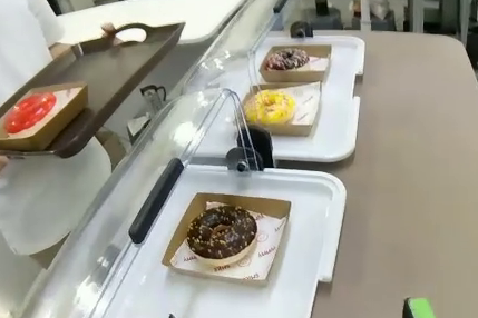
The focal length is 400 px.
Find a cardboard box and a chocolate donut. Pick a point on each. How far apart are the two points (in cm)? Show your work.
Cardboard box: pixel (315, 50), depth ≈ 87.9 cm
Chocolate donut: pixel (224, 232), depth ≈ 52.0 cm
Difference in the image plane ≈ 42.6 cm
Depth difference = 87.9 - 52.0 = 35.9 cm
Distance = sqrt(difference in the image plane^2 + depth difference^2) = sqrt(42.6^2 + 35.9^2) = 55.7 cm
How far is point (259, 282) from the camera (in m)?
0.480
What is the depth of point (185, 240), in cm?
53.8
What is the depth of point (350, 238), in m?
0.526
